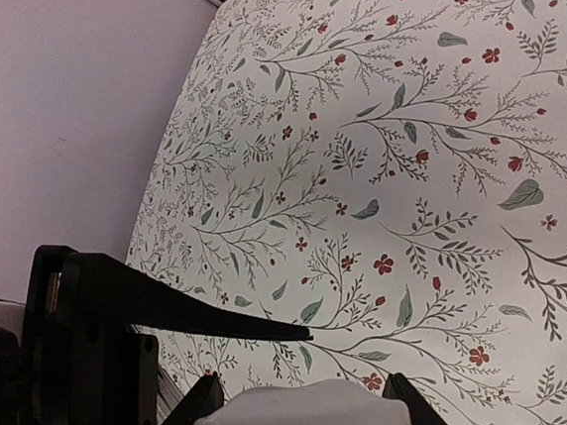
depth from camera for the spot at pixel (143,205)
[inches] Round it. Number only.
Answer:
26
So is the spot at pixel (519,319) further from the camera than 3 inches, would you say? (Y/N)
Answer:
Y.
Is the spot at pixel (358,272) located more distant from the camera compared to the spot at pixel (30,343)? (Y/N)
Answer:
Y.
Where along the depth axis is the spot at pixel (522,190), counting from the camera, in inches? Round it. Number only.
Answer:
8
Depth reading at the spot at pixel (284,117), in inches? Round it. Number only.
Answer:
16
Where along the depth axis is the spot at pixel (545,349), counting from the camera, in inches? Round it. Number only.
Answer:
6
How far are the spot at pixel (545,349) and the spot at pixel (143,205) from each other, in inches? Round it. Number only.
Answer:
27
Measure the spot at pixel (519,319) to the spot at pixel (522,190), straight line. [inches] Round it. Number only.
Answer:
3
